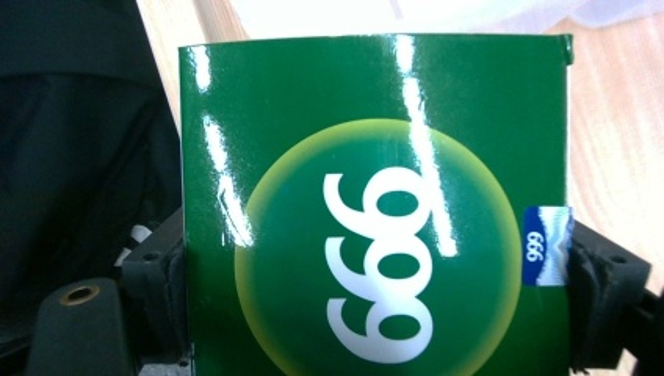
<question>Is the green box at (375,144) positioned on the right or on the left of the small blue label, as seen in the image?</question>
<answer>left</answer>
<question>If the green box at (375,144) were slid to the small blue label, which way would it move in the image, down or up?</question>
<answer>down</answer>
